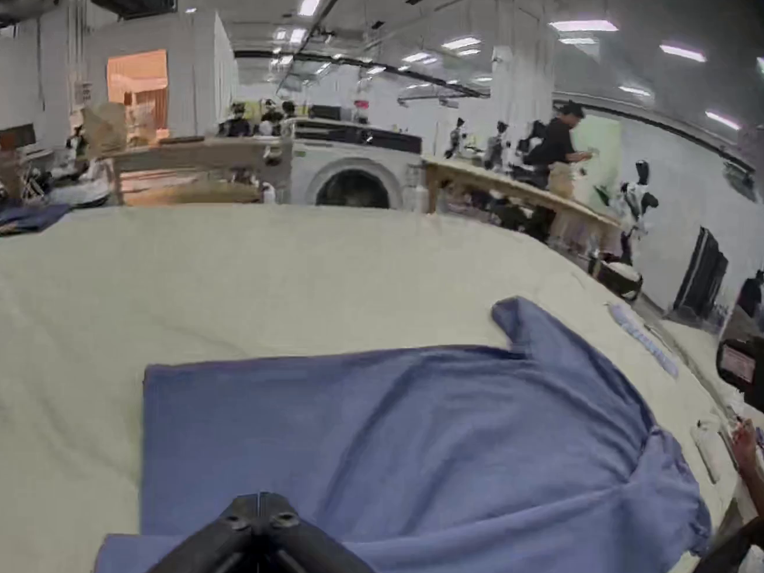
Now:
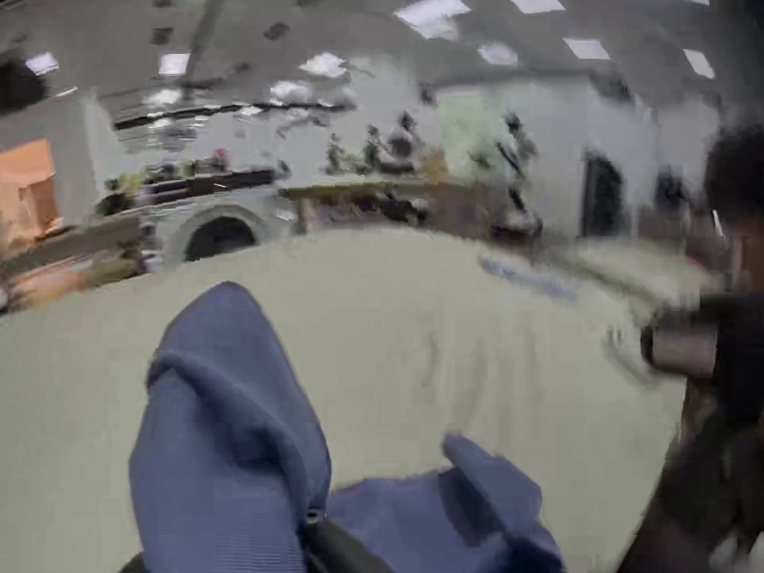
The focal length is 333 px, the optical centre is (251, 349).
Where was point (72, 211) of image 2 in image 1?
[181, 125]
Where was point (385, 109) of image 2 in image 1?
[518, 110]
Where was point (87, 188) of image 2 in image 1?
[201, 107]
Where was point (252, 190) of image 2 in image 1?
[396, 152]
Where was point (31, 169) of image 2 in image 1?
[145, 77]
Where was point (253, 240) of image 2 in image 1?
[387, 203]
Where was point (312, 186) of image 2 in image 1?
[450, 166]
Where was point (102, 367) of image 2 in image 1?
[286, 292]
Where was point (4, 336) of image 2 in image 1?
[138, 230]
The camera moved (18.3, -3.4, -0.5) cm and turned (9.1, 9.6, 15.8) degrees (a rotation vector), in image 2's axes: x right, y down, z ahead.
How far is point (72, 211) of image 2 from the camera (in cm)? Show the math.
Same point in image 1: (181, 125)
Lens distortion: too large to triangulate
Depth by eye ≈ 514.3 cm
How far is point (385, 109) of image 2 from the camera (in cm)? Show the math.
Same point in image 1: (518, 110)
Lens distortion: too large to triangulate
Depth by eye ≈ 495.0 cm
